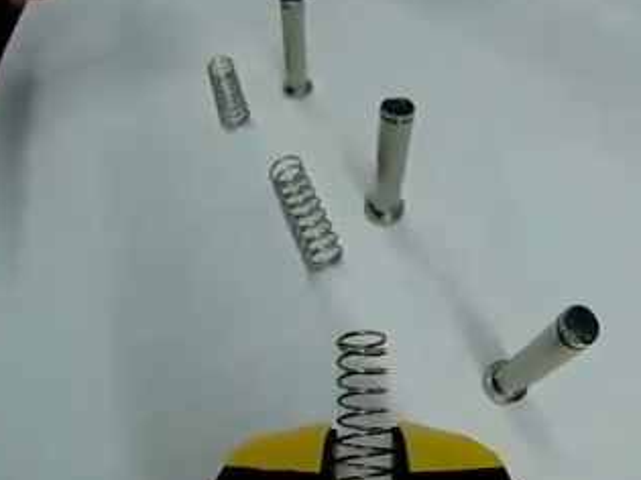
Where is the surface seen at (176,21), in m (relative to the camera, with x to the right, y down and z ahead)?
(-0.115, -0.170, 0.293)

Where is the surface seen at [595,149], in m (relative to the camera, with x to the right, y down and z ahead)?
(0.154, -0.052, 0.204)

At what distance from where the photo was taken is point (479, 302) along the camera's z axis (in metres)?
0.157

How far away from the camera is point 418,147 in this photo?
203 mm

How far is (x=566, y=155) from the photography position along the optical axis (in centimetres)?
20.0

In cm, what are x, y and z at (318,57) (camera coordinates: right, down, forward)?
(-0.2, -11.3, 25.1)

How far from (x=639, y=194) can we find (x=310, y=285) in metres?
0.181

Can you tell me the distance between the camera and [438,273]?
0.539 feet

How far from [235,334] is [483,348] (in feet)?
0.298

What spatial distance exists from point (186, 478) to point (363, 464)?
0.060m

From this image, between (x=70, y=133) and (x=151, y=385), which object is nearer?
(x=151, y=385)

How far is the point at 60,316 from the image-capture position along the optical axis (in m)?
0.158

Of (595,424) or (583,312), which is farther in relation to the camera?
(595,424)

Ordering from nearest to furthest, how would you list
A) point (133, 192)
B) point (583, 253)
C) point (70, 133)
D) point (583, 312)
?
1. point (583, 312)
2. point (583, 253)
3. point (133, 192)
4. point (70, 133)

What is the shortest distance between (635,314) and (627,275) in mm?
20

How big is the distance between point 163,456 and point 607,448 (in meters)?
0.159

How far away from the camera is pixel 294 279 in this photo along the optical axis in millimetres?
165

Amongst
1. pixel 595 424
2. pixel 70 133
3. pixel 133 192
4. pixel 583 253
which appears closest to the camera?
pixel 595 424

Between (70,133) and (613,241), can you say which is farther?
(70,133)

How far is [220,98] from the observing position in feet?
0.731

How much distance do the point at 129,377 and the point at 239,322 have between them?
0.048 metres

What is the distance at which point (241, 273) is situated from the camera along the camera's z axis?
0.168m

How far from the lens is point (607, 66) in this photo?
0.257 metres
